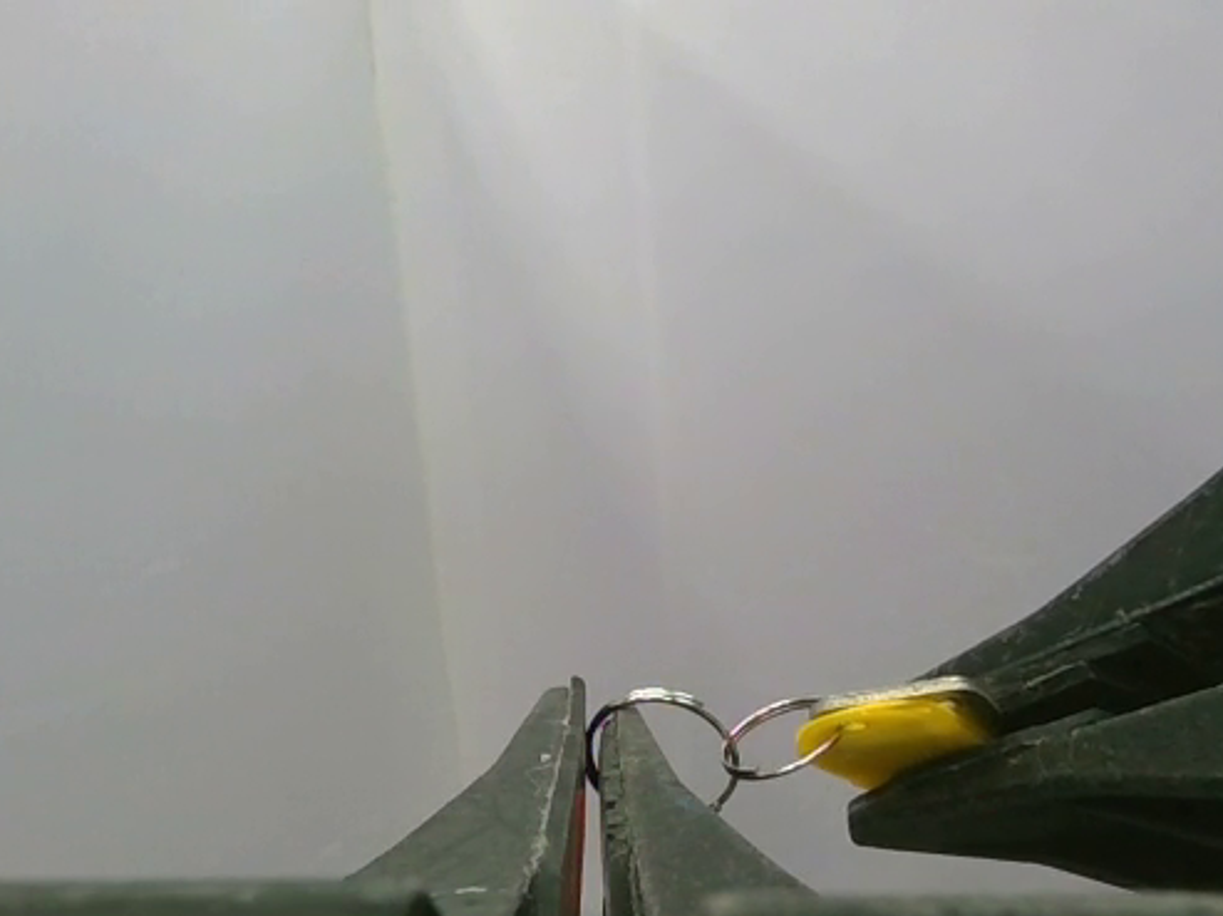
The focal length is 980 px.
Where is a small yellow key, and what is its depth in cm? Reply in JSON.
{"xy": [894, 731], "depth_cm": 13.5}
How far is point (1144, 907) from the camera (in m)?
0.03
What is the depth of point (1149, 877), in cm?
13.6
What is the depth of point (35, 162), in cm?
57.2
